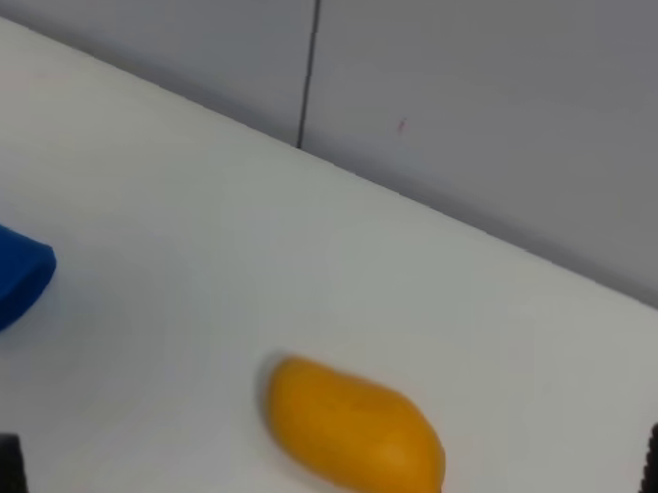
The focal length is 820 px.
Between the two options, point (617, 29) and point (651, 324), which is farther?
point (651, 324)

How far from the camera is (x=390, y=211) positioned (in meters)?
0.617

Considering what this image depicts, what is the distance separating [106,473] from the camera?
1.610 feet

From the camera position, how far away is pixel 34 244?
0.514 meters

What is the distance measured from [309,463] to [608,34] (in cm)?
30.1

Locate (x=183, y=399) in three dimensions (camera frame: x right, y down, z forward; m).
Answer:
(-0.093, 0.098, 0.520)

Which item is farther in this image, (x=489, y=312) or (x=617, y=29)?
(x=489, y=312)

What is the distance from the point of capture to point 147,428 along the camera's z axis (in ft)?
1.665

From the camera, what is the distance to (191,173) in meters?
0.609

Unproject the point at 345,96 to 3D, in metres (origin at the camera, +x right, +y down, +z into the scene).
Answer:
(0.012, -0.108, 0.595)

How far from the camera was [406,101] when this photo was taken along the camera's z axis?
0.575 metres

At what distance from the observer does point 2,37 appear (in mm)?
651

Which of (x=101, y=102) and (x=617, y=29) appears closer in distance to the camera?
(x=617, y=29)

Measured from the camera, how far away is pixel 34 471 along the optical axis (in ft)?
0.359

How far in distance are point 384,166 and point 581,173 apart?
0.496 ft

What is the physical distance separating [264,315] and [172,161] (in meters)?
0.142

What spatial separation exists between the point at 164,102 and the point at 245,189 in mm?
100

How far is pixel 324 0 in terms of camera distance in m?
0.532

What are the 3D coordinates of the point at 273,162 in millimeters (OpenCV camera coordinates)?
(-42, -63, 625)

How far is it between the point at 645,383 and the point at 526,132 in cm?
19.5

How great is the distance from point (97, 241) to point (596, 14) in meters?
0.348
